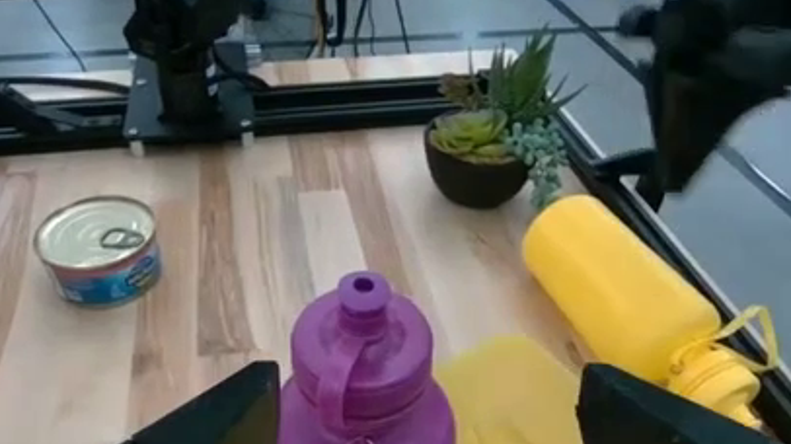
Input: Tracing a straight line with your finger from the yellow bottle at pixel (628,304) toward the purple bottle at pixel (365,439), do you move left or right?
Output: Left.
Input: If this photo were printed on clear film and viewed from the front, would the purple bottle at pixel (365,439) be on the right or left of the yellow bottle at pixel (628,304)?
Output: Left.
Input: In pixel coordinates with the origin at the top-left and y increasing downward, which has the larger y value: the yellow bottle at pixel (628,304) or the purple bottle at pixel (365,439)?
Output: The purple bottle.
